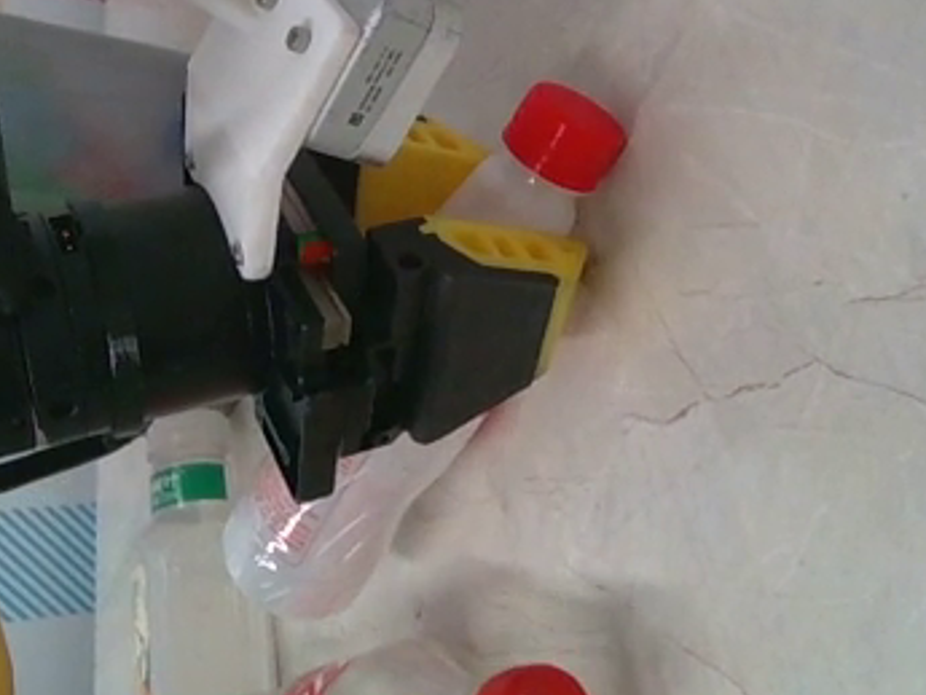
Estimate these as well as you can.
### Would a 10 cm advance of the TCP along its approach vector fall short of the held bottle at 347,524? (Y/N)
Y

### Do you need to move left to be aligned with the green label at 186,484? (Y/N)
Y

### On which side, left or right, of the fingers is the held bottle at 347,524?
Confirmed: left.

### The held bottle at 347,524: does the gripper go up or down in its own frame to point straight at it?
You'd move down.

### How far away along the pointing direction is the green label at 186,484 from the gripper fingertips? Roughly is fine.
13 in from the fingertips.

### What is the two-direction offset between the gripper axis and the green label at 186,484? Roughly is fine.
Shift 5 in left and 10 in down.

